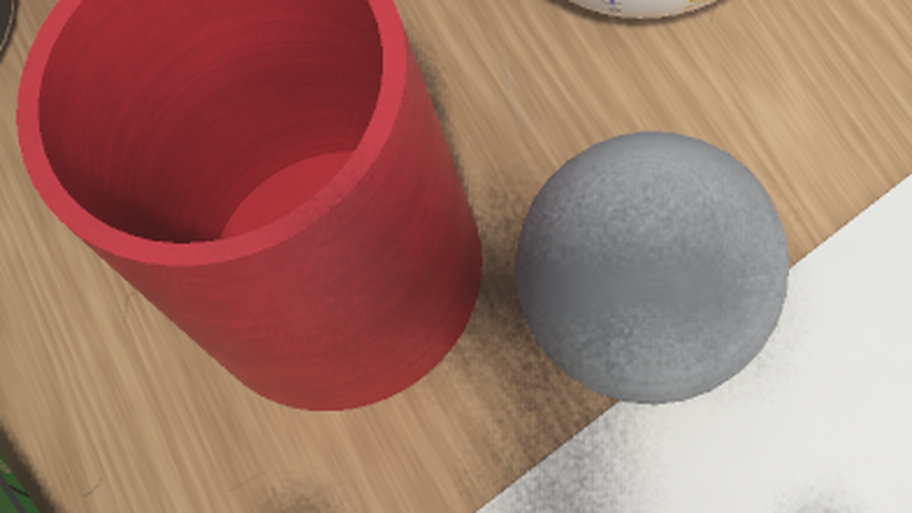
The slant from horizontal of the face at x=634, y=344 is 54 deg.
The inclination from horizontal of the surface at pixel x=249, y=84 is 89 deg.
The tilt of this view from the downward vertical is 26 deg.
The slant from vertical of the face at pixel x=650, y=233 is 81 deg.
